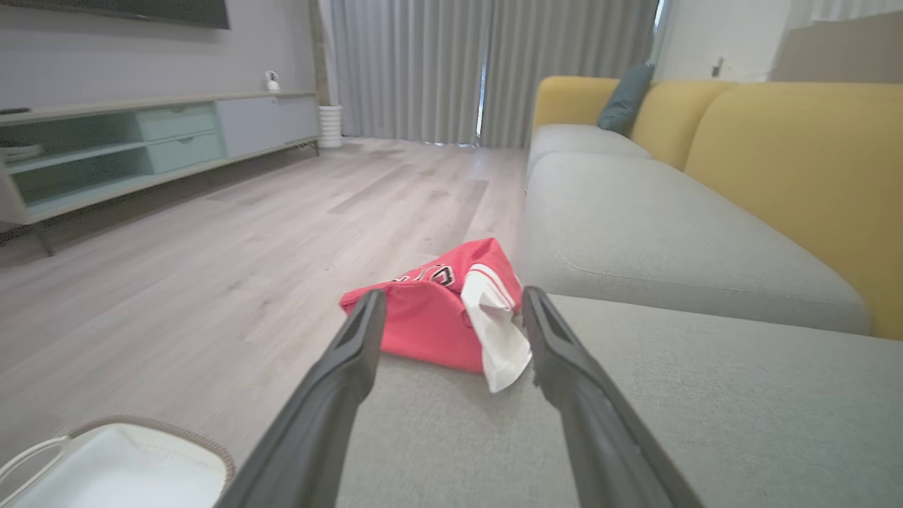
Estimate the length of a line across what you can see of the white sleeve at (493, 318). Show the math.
Actual span ≈ 10.8 cm
Edge pixels: (477, 264), (513, 382)
Apparent span = √((513 - 477)² + (382 - 264)²) = 123 px
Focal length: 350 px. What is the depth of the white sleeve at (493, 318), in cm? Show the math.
Distance from the camera = focal length × actual span / apparent span = 350 × 10.8 / 123 = 30.7 cm
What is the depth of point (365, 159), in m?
2.84
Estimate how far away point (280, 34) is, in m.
2.71
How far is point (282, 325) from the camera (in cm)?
94.4
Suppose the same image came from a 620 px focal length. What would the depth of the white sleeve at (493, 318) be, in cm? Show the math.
Distance from the camera = focal length × actual span / apparent span = 620 × 10.8 / 123 = 54.4 cm
